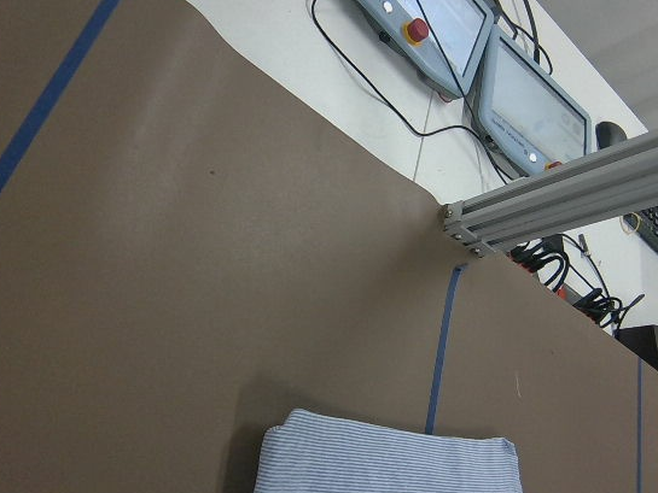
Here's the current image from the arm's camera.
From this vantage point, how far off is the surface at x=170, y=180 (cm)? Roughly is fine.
41 cm
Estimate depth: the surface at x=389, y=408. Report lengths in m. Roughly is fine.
0.49 m
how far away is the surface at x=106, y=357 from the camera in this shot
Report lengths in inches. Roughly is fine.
14 in
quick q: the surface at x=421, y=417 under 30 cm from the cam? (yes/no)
no
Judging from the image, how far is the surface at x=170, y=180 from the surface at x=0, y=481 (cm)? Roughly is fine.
22 cm
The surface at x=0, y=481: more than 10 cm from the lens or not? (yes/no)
yes
